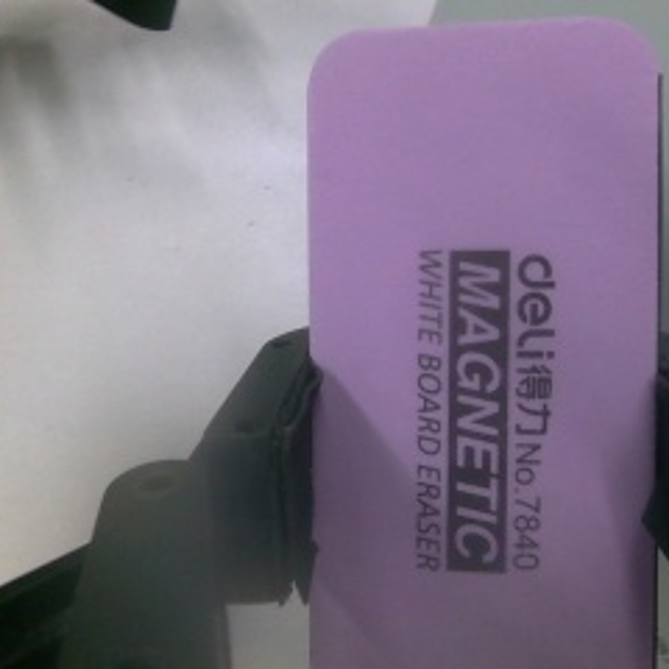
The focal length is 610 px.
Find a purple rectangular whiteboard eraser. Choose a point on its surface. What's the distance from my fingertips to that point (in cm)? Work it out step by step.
Where the fingertips would meet: pixel (467, 369), depth ≈ 11.2 cm
Purple rectangular whiteboard eraser: pixel (483, 124), depth ≈ 8.5 cm
Forward = object depth − fingertip depth = 8.5 − 11.2 = -2.7 cm
Right of the fingertips ≈ 0.0 cm
Down from the fingertips ≈ -3.6 cm
Distance = √(forward² + right² + down²) = √((-2.7)² + 0.0² + (-3.6)²) = 4.5 cm
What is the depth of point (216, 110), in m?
0.280
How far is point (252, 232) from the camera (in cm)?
24.0
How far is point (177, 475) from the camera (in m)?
0.069
